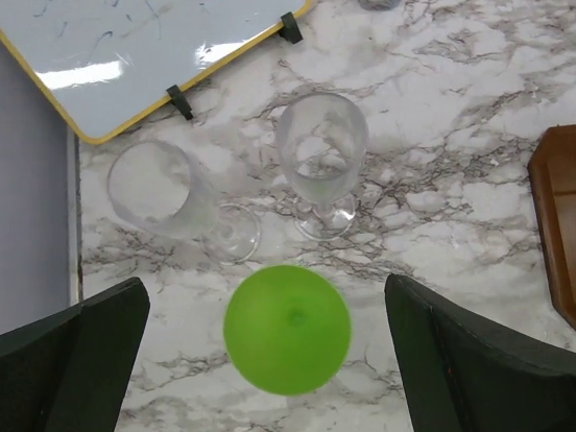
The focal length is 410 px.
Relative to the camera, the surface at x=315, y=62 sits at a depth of 47.2 centimeters.
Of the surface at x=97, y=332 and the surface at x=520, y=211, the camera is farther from the surface at x=520, y=211.
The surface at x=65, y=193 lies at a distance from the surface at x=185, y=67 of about 21.8 centimeters.
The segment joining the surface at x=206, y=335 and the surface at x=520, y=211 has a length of 35.0 centimeters.
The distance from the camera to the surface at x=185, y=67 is 44.6 centimeters.
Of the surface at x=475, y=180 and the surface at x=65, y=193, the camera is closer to the surface at x=475, y=180.
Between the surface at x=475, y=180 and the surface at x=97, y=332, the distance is 41.2 centimeters.
